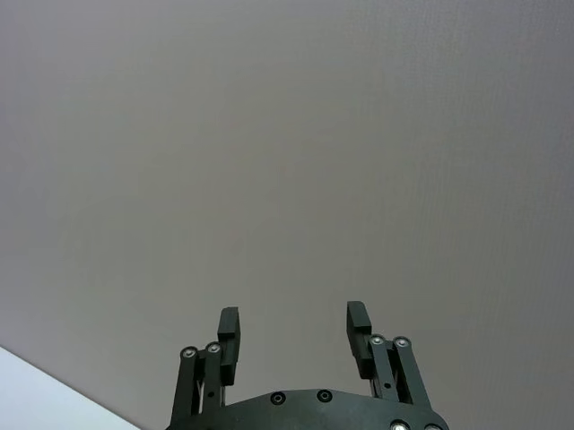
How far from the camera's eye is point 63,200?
407mm

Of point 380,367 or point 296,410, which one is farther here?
point 380,367

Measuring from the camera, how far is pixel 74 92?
39.2cm

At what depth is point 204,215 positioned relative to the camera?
0.316 meters

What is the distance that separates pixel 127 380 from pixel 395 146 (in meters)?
0.347

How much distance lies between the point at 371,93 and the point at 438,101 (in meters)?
0.045

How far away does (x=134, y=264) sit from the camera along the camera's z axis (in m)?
0.358

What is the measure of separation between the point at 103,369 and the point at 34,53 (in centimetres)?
38.3

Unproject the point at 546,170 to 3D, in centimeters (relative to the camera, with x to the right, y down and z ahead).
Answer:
(15.2, -2.6, 20.2)

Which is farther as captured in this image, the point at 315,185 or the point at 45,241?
the point at 45,241

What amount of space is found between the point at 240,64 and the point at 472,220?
21.6cm

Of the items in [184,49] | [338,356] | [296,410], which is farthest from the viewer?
[184,49]

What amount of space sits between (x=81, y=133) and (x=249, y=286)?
265 millimetres

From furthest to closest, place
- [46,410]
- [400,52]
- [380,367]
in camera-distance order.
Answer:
[46,410] → [400,52] → [380,367]

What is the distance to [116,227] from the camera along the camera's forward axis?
0.369 metres

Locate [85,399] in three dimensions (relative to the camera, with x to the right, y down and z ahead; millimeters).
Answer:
(-211, 196, 370)

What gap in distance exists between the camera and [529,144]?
8.11 inches

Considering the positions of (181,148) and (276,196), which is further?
(181,148)

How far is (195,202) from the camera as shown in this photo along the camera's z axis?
32.1 cm

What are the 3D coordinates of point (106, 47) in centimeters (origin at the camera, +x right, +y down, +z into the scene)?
(-18.7, -17.7, 36.8)

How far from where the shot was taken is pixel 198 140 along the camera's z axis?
318 millimetres

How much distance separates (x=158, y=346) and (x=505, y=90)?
1.165ft

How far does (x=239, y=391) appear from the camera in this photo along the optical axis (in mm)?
304
